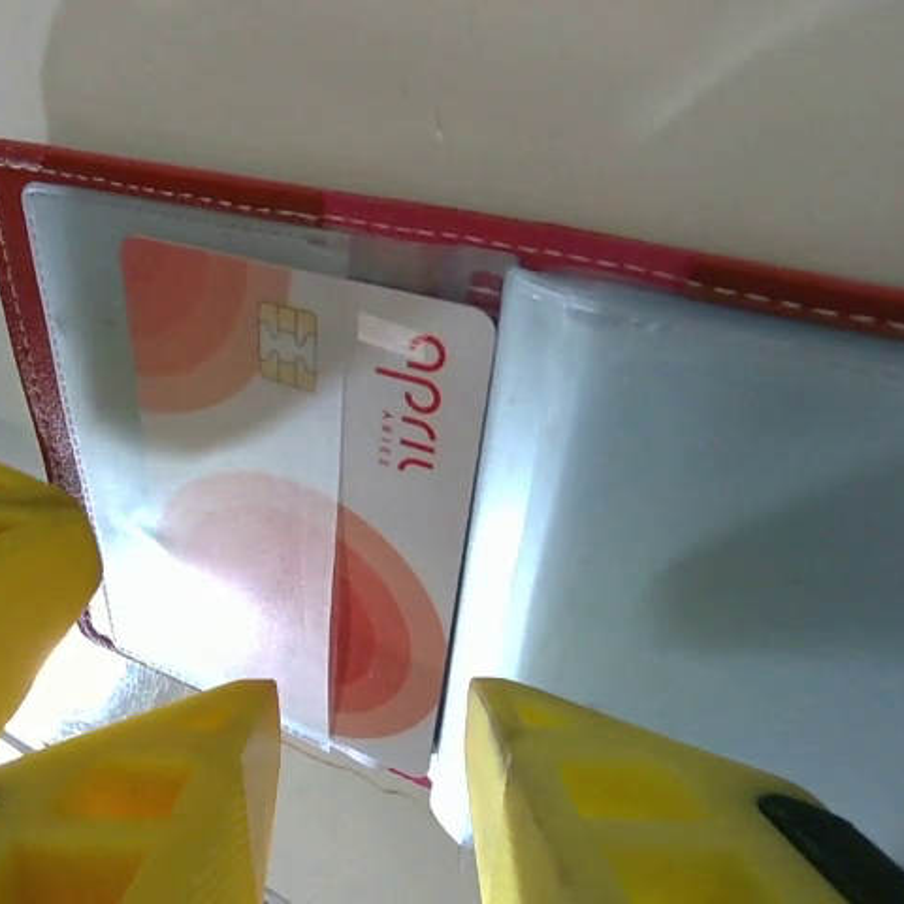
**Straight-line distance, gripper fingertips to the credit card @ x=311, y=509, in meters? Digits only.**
0.031

